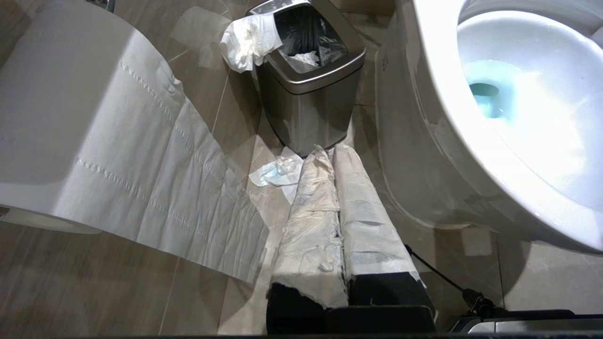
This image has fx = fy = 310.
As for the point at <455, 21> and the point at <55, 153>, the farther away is the point at <455, 21>.
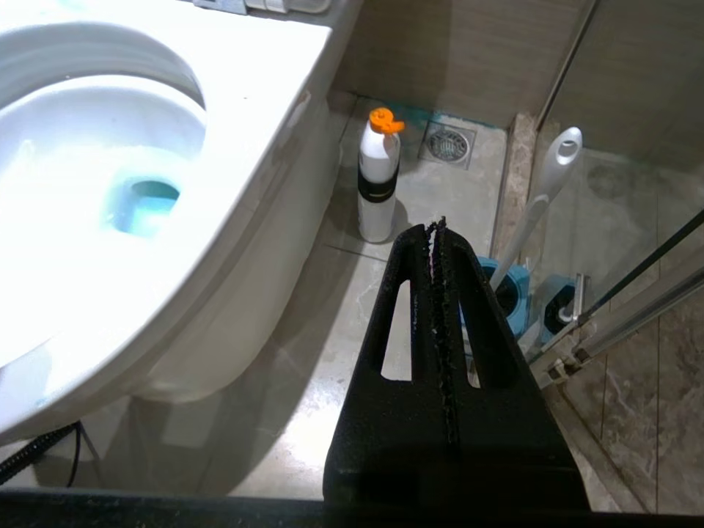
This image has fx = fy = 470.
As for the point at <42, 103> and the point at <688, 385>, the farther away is the point at <688, 385>.
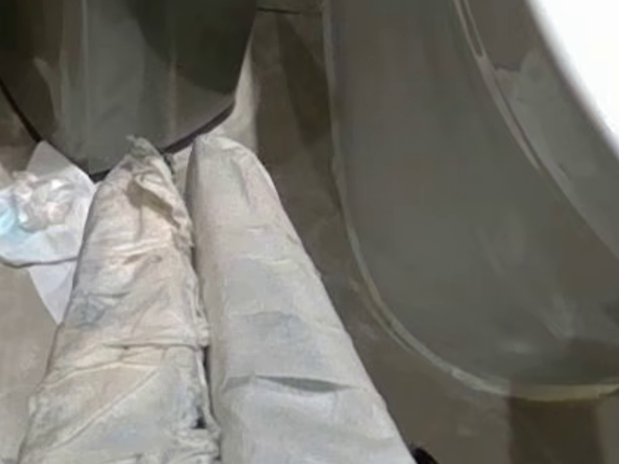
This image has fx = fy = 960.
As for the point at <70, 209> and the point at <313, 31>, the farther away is the point at <313, 31>.
